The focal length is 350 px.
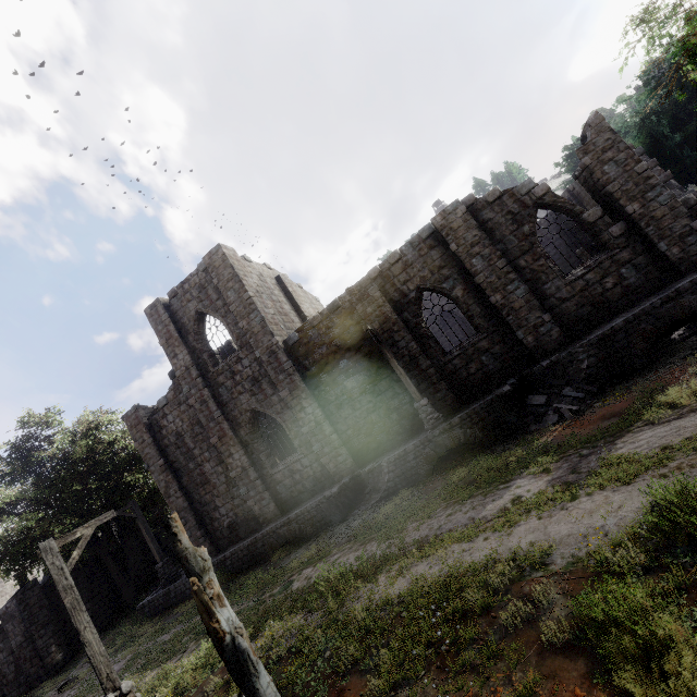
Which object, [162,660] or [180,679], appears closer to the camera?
[180,679]

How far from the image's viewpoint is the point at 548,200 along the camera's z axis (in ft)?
43.7

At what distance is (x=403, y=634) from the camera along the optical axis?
589 cm

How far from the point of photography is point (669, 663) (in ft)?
11.1

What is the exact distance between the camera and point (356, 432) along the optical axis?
15891mm

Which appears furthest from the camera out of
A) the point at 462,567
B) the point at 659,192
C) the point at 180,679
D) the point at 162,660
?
the point at 659,192

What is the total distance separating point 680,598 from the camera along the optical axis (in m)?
3.89

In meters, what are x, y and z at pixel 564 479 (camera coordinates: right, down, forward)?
(4.68, 2.84, 7.54)

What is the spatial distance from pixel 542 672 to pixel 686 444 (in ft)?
15.8

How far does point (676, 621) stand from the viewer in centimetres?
376

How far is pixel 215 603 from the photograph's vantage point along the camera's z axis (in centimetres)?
632

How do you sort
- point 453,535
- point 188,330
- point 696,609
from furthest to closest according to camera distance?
point 188,330
point 453,535
point 696,609

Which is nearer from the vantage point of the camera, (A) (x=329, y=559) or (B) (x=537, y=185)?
(A) (x=329, y=559)

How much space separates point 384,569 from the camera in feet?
27.8

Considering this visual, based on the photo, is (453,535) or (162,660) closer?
(453,535)

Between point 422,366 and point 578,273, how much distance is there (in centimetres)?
678

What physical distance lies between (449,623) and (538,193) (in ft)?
46.2

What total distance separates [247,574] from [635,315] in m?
17.4

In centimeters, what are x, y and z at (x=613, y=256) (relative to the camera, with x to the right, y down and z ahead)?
(968, -336, 1273)

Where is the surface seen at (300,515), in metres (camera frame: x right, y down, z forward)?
(-2.04, 7.05, 14.70)

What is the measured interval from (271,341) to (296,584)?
989 centimetres

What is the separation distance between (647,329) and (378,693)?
39.2 ft

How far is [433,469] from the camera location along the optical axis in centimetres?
1348
